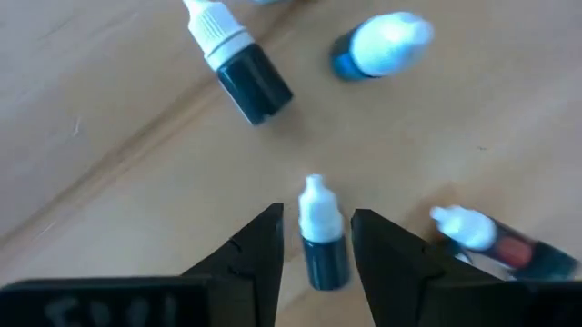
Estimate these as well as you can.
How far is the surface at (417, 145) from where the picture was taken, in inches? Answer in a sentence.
The depth of the surface at (417, 145) is 4.6 inches.
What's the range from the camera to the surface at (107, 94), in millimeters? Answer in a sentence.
The distance from the camera to the surface at (107, 94) is 89 millimeters.
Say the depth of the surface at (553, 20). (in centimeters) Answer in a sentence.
Relative to the camera, the surface at (553, 20) sits at a depth of 11.5 centimeters.
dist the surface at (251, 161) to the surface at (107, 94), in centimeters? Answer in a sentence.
The surface at (251, 161) and the surface at (107, 94) are 4.9 centimeters apart.
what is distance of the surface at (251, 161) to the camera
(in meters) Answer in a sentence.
The estimated depth of the surface at (251, 161) from the camera is 0.104 meters.
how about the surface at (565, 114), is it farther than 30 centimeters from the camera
No
